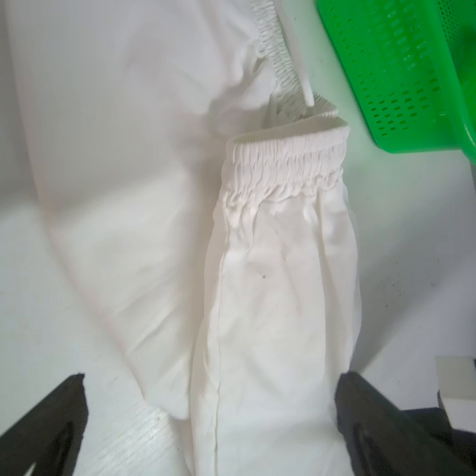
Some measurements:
- up/down move to align with the white drawstring (tool frame) (cm; use signs: + is down): -14
- closest to claw, the green basket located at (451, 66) or the elastic waistband located at (284, 161): elastic waistband
- left or right from the gripper to the white drawstring: right
- fingertip approach distance the white drawstring (cm): 25
